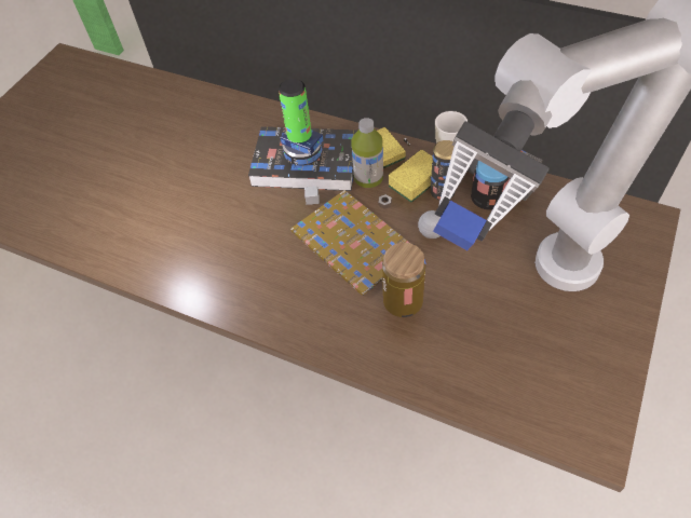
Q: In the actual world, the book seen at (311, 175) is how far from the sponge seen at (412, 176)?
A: 0.22m
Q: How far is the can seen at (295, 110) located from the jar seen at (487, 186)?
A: 0.41m
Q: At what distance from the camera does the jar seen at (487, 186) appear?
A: 1.28m
